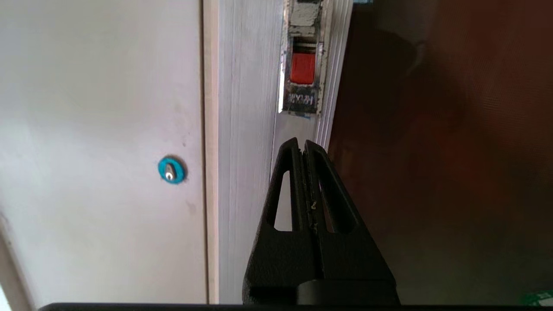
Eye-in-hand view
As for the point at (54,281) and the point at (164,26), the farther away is the point at (54,281).
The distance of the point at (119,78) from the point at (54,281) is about 53.6 centimeters.
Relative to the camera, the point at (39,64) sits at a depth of 46.7 centimeters.
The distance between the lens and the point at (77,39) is 43.8 centimeters.
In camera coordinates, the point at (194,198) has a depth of 49.5 centimeters.
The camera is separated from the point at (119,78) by 44.8 centimeters.
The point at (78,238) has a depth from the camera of 58.5 centimeters.
